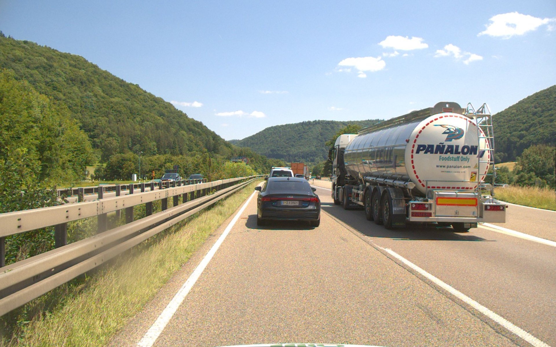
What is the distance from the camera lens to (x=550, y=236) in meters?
12.0

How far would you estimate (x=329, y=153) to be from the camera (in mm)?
25493

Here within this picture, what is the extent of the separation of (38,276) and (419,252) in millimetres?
7118

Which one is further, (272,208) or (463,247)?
(272,208)

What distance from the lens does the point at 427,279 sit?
690 cm

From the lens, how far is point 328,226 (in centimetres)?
1357

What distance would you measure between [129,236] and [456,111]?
28.2 feet

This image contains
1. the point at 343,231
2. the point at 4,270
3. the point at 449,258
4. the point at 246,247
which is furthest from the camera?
the point at 343,231

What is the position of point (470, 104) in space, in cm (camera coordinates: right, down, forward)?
(481, -162, 1198)

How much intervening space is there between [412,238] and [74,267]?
8.52 m

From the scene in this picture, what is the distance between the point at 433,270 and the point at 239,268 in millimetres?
3134

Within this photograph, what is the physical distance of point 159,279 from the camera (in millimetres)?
6382

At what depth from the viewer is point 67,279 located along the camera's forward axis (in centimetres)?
459

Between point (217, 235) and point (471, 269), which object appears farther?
point (217, 235)

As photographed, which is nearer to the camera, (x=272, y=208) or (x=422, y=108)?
(x=272, y=208)

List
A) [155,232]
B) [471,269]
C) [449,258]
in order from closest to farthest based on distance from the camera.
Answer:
[471,269] → [155,232] → [449,258]

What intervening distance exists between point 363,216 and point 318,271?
32.9 ft

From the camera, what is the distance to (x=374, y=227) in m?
13.6

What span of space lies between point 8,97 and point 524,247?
158 ft

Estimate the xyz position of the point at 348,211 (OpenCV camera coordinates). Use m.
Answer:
(2.69, 1.61, 19.11)

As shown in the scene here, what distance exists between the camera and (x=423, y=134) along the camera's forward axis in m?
11.7

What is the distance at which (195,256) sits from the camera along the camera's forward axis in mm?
8548

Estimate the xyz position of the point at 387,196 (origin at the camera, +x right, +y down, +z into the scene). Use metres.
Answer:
(3.15, 0.73, 14.04)
